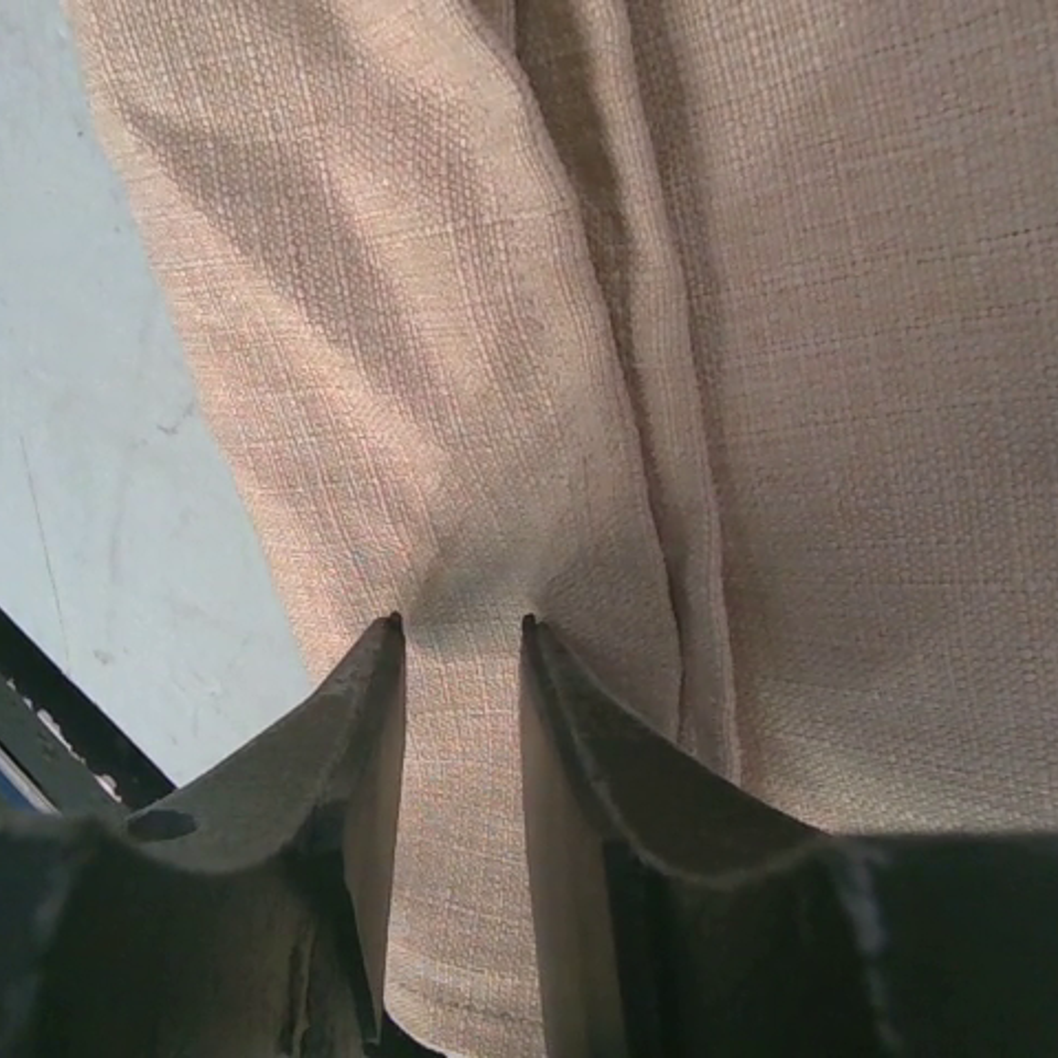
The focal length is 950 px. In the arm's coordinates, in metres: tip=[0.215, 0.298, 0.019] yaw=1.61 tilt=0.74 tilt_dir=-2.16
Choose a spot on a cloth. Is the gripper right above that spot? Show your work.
Cloth: at (792, 336)
Spot straight below the gripper: (464, 636)
Gap right in the picture ≈ 0.041 m
Gap up in the picture ≈ 0.053 m
Picture right, in the arm's axes = (cos(yaw), sin(yaw)) = (cos(1.61), sin(1.61)) = (-0.039, 0.999)
Picture up, in the arm's axes = (-sin(yaw), cos(yaw)) = (-0.999, -0.039)
Move = gap right × picture right + gap up × picture up = 0.041 × (-0.039, 0.999) + 0.053 × (-0.999, -0.039) = (-0.055, 0.039) m
Target = tip + move = (0.215, 0.298) + (-0.055, 0.039) = (0.160, 0.337) m
Length of the move = √((-0.055)² + 0.039²) = 0.067 m
Lined up (within 0.02 m)? 0.067 ≥ 0.02, so no
